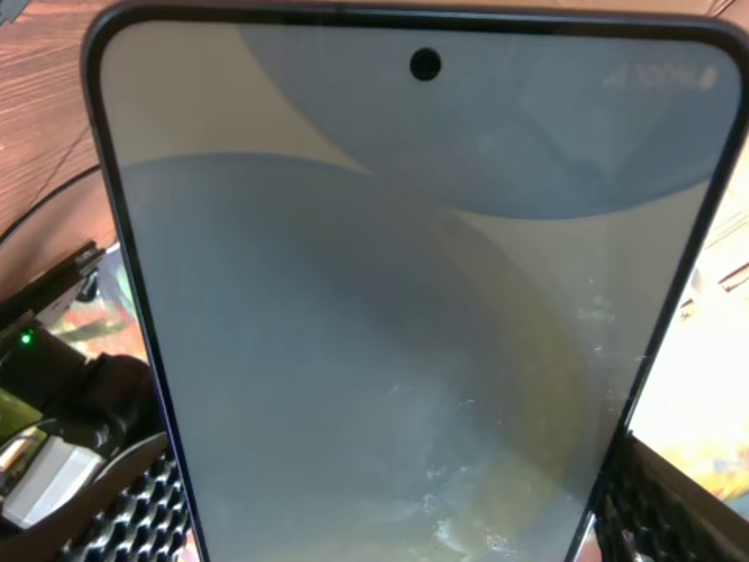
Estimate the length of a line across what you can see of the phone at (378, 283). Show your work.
Actual span ≈ 7.8 cm
Opposite edges: (133, 283), (684, 283)
Span in the image = 684 - 133 = 551 px
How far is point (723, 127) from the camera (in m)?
0.060
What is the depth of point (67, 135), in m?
0.344
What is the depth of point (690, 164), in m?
0.062
